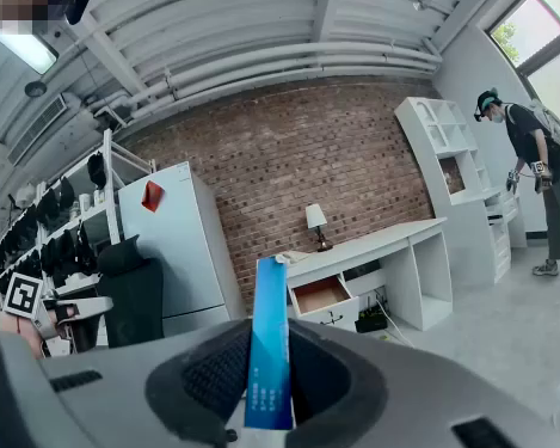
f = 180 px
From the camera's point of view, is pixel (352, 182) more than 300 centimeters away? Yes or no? No
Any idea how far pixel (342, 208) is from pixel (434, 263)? 88.3 centimeters
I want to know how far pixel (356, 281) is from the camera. 140.6 centimeters
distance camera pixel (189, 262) 87.8 centimeters
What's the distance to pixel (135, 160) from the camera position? 122.7 centimeters
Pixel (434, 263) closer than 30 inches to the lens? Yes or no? No
